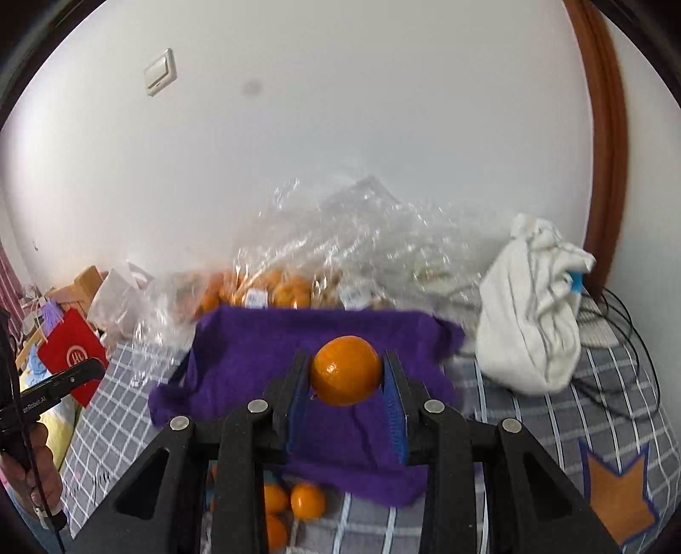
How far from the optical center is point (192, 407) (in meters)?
0.29

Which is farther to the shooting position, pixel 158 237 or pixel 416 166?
pixel 158 237

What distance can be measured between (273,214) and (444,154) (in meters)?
0.29

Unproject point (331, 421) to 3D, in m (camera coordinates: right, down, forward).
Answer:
(-0.016, 0.139, 0.254)

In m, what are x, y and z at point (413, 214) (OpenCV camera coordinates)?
(0.095, -0.107, 0.350)

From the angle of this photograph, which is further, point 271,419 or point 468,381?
point 468,381

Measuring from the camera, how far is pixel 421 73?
277mm

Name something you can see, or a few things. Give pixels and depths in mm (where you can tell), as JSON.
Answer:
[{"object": "white bundled cloth", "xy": [532, 324], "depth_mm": 212}, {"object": "red bag", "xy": [72, 354]}, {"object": "purple towel", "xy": [256, 367], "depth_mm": 334}]

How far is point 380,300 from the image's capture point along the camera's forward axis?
357 mm

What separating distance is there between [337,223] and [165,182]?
40.6 cm

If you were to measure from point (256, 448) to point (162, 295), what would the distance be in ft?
1.62

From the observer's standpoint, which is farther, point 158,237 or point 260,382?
point 158,237

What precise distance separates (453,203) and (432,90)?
0.620ft

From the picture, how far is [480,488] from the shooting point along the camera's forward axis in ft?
0.51

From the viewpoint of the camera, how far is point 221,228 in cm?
49.3

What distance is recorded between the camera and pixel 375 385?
4.20 inches

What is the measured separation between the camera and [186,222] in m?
0.50

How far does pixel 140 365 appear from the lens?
1.211 feet
